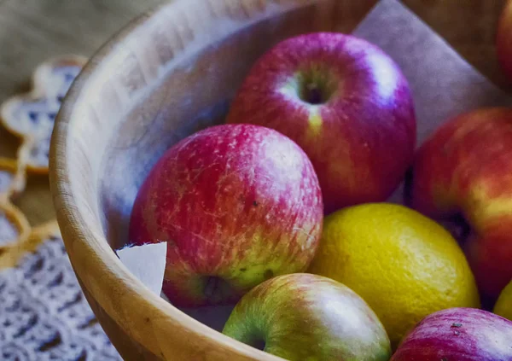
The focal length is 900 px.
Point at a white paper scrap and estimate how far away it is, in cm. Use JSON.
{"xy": [146, 264], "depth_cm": 32.0}
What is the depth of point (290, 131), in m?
0.389
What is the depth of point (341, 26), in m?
0.467
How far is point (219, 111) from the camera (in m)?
0.436
